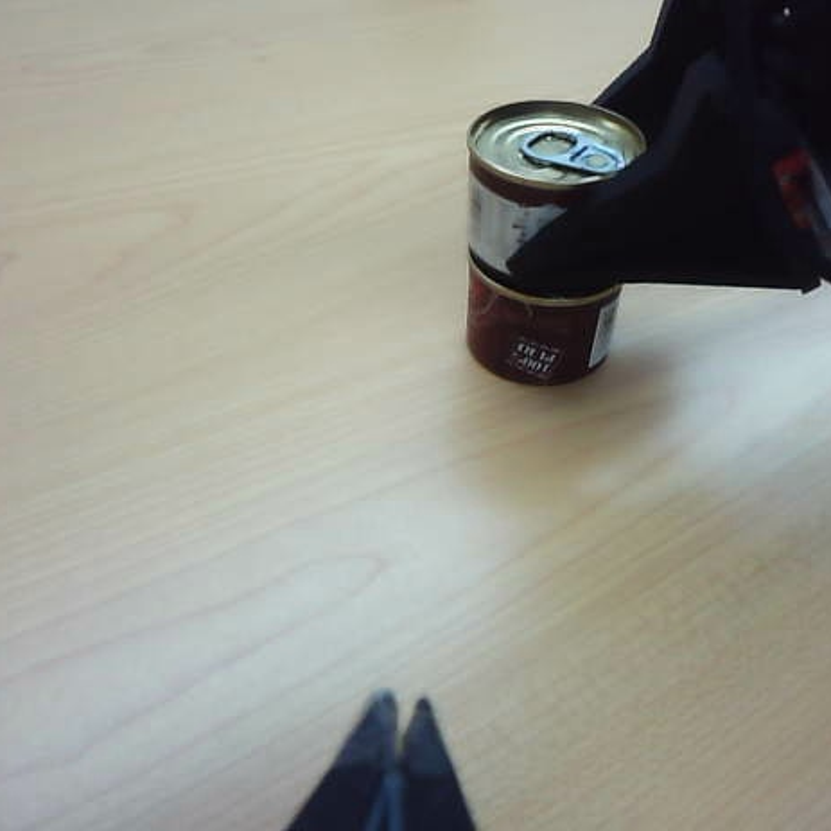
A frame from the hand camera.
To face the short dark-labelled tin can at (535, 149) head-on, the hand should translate 2 cm right and 3 cm up.
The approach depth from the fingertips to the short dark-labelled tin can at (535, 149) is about 19 cm.
